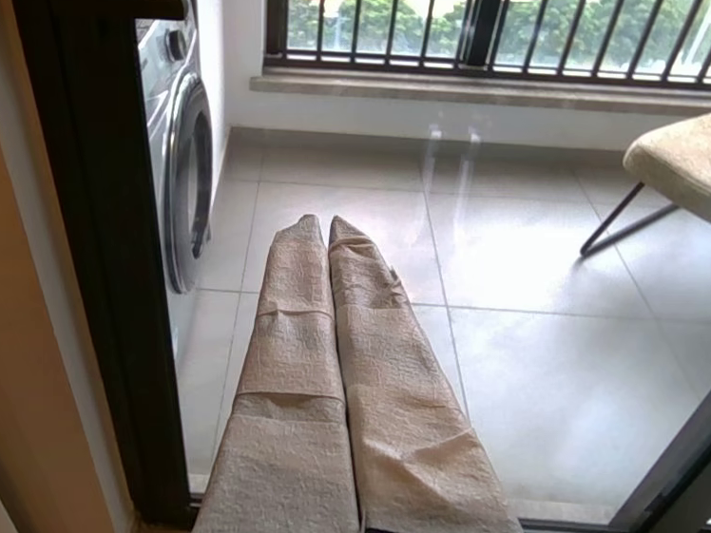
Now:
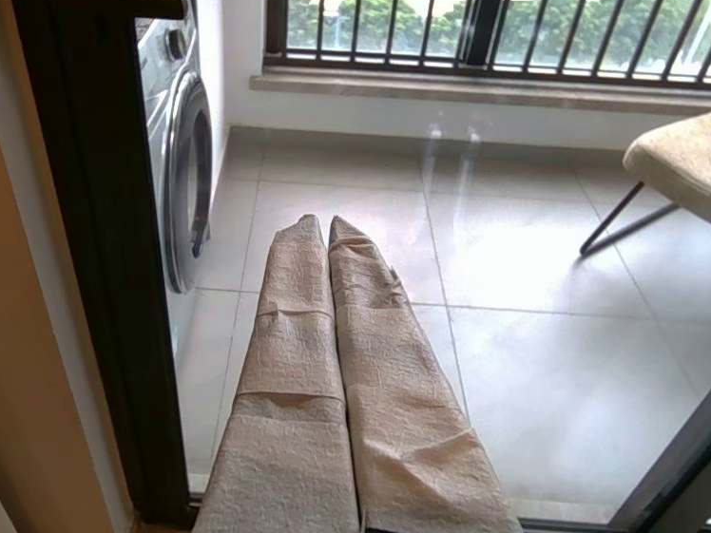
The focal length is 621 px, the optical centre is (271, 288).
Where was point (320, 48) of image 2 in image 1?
[320, 49]
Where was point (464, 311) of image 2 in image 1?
[464, 311]
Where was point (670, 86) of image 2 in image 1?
[670, 87]
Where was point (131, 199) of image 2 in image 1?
[132, 199]
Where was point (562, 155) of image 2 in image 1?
[562, 155]
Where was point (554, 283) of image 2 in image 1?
[554, 284]
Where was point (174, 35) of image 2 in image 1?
[174, 36]
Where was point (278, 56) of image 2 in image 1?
[278, 57]
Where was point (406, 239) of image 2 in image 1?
[406, 240]
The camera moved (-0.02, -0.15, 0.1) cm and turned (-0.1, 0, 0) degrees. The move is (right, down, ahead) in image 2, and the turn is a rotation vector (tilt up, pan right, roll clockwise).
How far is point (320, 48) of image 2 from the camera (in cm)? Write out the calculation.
In image 1: (320, 49)
Lens distortion: small
With the camera's turn undone = (320, 49) rotated by (0.1, 0, 0) degrees = (320, 48)
Disparity in x = 320 − 320 = 0 px, too small to triangulate
Estimated depth ≈ 211.4 cm
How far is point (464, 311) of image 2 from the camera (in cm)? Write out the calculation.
In image 1: (464, 311)
Lens distortion: small
With the camera's turn undone = (464, 311) rotated by (0.1, 0, 0) degrees = (464, 310)
Disparity in y = 310 − 311 = -1 px, too small to triangulate
Estimated depth ≈ 167.8 cm
